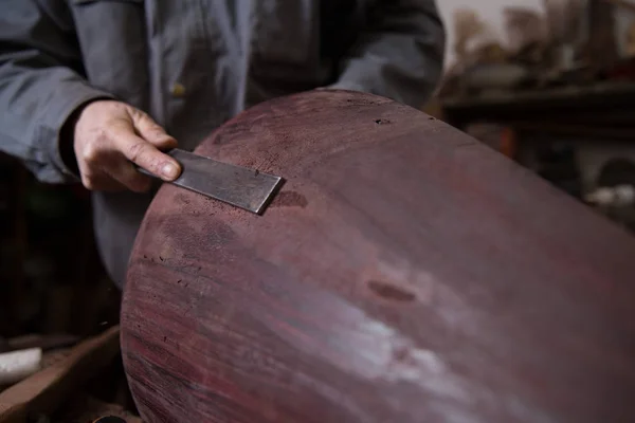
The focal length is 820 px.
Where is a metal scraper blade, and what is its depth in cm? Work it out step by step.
Location: (225, 181)
Opposite edges: (167, 153), (273, 196)
Apparent size = sqrt((273 - 167)^2 + (196 - 153)^2) = 114 px
True size ≈ 11.1 cm
Depth = focal length * true size / apparent size = 820 * 11.1 / 114 = 79.8 cm
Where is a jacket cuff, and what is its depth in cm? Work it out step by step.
Location: (65, 124)
Opposite edges: (49, 179), (77, 83)
Apparent size = sqrt((77 - 49)^2 + (179 - 83)^2) = 100 px
True size ≈ 12.0 cm
Depth = focal length * true size / apparent size = 820 * 12.0 / 100 = 98.4 cm
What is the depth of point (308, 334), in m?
0.677
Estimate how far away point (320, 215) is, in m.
0.716
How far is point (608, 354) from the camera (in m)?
0.623
